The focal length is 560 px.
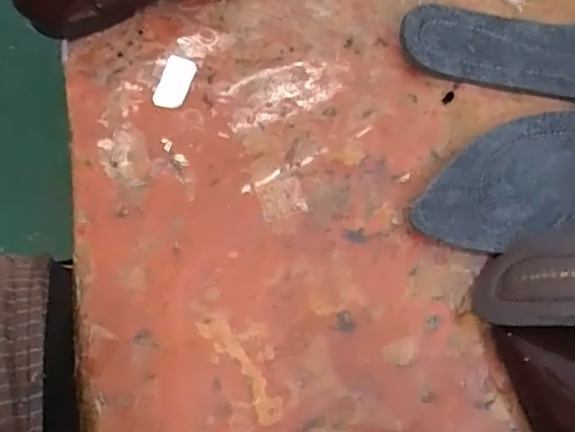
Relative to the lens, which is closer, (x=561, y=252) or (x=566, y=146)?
(x=561, y=252)

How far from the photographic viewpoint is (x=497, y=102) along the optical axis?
359mm

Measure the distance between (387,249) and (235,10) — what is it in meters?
0.203

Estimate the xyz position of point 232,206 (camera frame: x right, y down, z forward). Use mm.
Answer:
(-32, -6, 335)

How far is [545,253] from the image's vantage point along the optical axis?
30.0 centimetres

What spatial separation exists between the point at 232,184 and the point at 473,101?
0.163m

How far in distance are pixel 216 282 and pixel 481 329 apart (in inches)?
5.75

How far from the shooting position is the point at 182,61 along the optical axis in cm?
37.9

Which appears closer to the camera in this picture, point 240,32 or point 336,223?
point 336,223

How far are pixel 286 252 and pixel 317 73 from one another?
131 mm

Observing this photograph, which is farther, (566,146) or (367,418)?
(566,146)

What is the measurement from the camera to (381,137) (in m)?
0.349

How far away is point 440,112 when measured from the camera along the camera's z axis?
35.6cm

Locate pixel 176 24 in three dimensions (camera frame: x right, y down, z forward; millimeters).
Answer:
(-78, -134, 393)

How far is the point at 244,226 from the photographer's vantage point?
33.0cm

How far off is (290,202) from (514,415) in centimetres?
16.4

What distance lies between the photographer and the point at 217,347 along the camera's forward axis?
0.304 meters

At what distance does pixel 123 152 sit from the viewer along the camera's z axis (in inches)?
13.82

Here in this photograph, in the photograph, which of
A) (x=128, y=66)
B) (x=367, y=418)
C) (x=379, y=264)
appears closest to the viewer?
(x=367, y=418)

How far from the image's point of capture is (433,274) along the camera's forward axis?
31.8cm

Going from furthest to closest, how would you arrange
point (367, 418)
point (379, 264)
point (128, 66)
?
point (128, 66), point (379, 264), point (367, 418)

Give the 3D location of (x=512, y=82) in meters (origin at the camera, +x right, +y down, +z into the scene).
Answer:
(0.146, -0.087, 0.361)

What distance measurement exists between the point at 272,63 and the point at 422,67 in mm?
100
